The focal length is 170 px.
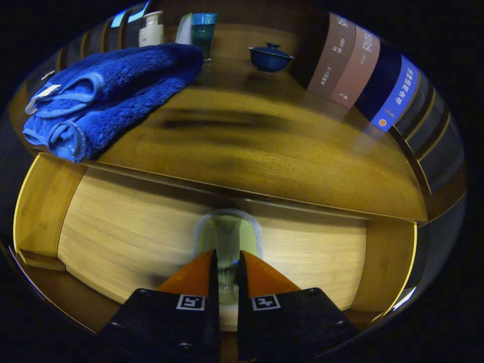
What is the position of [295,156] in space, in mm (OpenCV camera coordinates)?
(33, -18, 99)

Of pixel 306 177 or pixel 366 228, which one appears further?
pixel 366 228

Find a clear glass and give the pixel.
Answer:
(229, 229)

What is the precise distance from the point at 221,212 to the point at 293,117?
127 millimetres

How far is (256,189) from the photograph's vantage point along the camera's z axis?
0.082 meters

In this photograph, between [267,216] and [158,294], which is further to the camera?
[267,216]

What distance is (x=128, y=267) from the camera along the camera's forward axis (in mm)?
129

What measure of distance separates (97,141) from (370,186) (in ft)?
0.622

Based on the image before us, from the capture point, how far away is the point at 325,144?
0.113 m

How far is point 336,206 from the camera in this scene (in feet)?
0.275

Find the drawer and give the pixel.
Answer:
(42, 206)

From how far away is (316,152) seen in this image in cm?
10.6

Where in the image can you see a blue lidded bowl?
[270,57]

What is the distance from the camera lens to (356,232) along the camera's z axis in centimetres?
19.7

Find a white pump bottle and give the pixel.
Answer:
(151, 28)

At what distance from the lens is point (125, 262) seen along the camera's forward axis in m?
0.132

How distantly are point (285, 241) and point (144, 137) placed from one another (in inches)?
7.13

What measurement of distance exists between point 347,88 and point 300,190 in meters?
0.205

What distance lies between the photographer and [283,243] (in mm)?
174

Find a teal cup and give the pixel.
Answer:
[203,30]

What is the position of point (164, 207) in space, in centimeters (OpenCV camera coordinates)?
(-9.0, 3.5, 17.6)

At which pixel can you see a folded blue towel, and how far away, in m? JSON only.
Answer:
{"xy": [114, 96], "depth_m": 0.066}

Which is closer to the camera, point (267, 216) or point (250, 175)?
point (250, 175)
